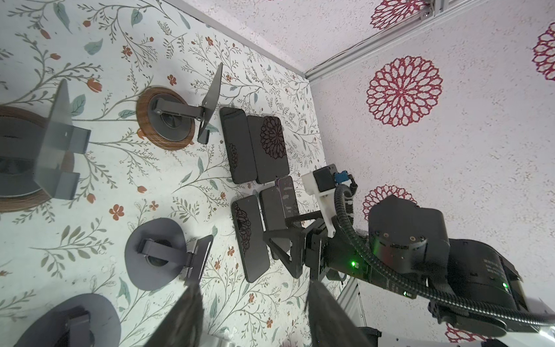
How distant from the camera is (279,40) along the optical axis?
0.651 m

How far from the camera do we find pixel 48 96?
216 millimetres

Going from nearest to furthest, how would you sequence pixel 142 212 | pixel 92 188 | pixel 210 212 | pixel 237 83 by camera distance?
pixel 92 188 < pixel 142 212 < pixel 210 212 < pixel 237 83

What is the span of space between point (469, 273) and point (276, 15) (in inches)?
23.39

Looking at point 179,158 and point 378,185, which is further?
point 378,185

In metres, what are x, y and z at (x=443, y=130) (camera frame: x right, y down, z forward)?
(0.502, -0.124, 0.717)

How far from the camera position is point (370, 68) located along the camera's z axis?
0.800 m

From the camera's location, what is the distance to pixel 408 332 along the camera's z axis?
2.683 ft

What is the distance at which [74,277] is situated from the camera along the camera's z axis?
212 millimetres

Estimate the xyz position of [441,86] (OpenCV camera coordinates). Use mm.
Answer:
(490, -247, 708)

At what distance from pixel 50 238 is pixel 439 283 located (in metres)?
0.397

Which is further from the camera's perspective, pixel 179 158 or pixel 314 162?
pixel 314 162

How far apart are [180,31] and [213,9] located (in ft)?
0.454

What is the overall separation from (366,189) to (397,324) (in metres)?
0.455

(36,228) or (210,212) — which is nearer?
(36,228)

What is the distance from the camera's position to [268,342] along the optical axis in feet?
1.423

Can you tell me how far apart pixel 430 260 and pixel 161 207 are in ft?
1.069

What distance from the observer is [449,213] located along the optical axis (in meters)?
0.733

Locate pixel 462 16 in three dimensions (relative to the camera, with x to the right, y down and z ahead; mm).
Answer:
(521, -416, 666)

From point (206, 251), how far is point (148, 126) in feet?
0.592

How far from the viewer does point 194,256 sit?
297mm

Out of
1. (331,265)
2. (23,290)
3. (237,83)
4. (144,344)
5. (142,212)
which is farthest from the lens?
(237,83)

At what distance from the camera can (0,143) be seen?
15.9cm
